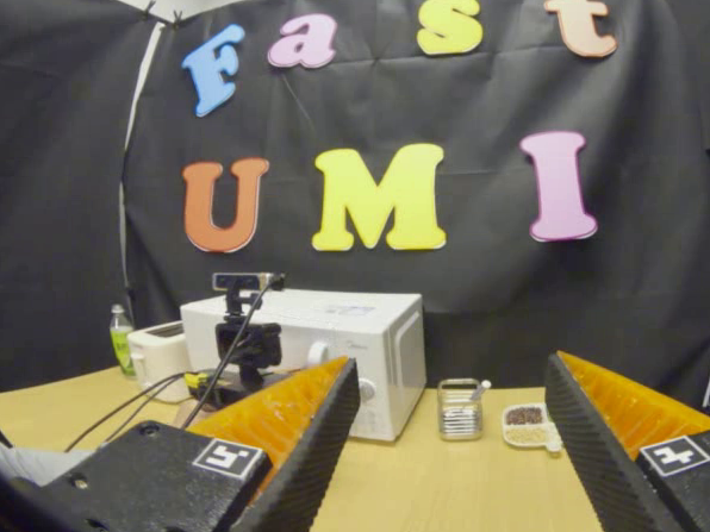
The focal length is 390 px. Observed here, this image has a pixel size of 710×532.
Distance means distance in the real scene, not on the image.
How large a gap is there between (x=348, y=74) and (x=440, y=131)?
0.335m

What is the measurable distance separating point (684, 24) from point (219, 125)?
1453mm

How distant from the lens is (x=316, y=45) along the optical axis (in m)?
0.974

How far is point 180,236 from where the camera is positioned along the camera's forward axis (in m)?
1.118

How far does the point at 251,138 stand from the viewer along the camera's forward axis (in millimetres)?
1048

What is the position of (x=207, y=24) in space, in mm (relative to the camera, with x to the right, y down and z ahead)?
(-607, -950, 1073)

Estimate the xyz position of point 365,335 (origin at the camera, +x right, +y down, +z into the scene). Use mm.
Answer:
(12, 113, 545)

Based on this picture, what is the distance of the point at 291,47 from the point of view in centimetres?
99.3

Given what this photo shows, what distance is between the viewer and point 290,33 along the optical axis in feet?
3.258

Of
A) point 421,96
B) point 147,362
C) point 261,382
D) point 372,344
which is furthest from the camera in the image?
point 421,96

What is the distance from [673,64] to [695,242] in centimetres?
57.4

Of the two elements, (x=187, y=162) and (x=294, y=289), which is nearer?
(x=294, y=289)

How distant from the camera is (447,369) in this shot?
898 millimetres

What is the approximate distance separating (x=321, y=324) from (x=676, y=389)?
3.034 feet

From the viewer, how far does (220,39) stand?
1.056 m

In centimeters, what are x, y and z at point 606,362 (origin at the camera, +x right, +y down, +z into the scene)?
(59.4, 29.7, 77.0)

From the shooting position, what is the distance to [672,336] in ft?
2.304

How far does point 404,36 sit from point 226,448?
113.9 centimetres

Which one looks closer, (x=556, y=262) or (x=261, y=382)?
(x=261, y=382)

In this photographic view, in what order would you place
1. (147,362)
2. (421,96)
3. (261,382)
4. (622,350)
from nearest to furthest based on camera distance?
1. (261,382)
2. (147,362)
3. (622,350)
4. (421,96)

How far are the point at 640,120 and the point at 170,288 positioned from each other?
146.8 cm

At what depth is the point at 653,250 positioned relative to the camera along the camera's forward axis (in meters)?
0.715

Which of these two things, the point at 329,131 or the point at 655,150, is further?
the point at 329,131
